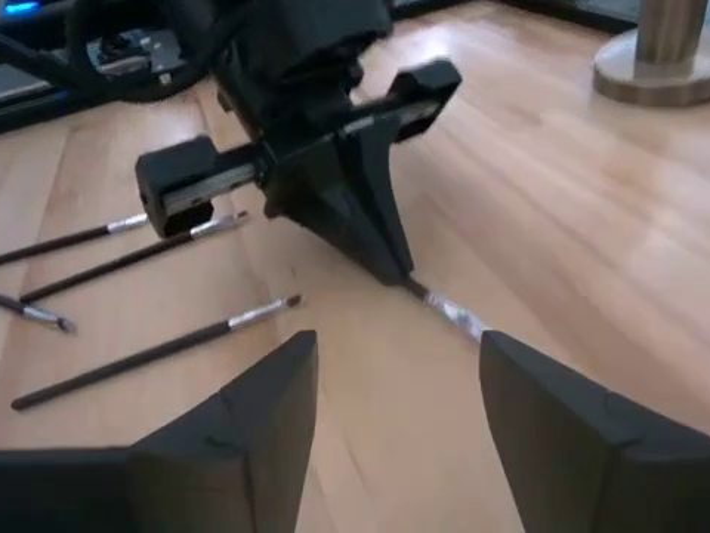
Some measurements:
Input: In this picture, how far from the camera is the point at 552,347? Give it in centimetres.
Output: 20.1 centimeters
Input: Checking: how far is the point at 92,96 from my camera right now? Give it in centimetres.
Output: 52.9 centimeters
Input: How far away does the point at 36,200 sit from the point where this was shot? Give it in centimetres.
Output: 38.2 centimeters
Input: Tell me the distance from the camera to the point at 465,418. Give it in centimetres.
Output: 18.3 centimeters
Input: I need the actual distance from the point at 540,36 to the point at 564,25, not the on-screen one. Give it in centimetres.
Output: 3.5 centimeters
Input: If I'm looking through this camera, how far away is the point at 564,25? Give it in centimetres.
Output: 49.0 centimeters
